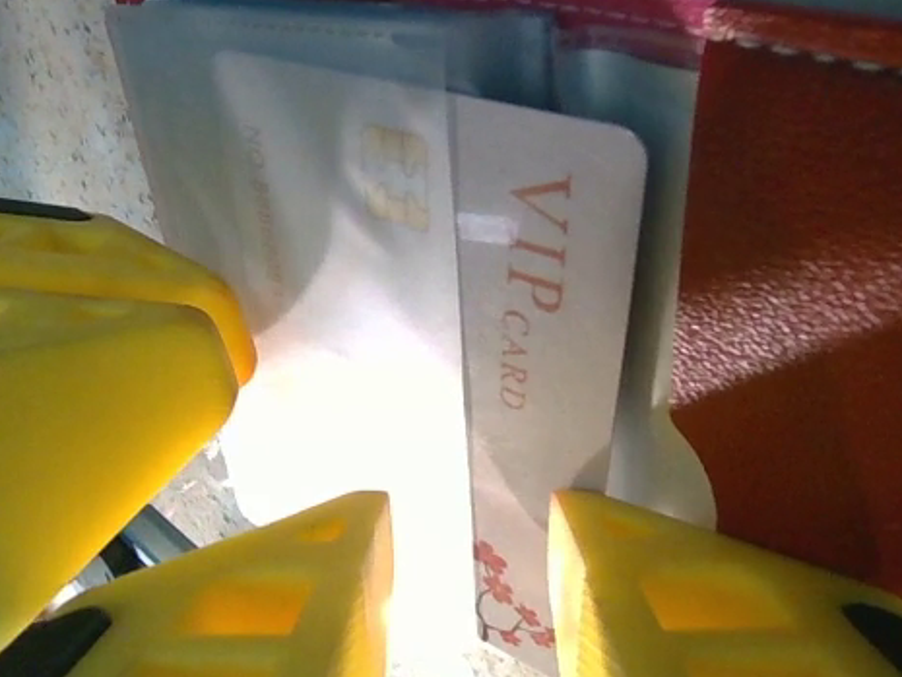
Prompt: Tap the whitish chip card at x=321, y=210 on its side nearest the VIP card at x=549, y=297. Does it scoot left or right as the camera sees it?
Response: Left

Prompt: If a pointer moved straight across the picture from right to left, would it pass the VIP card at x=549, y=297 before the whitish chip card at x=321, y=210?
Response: Yes

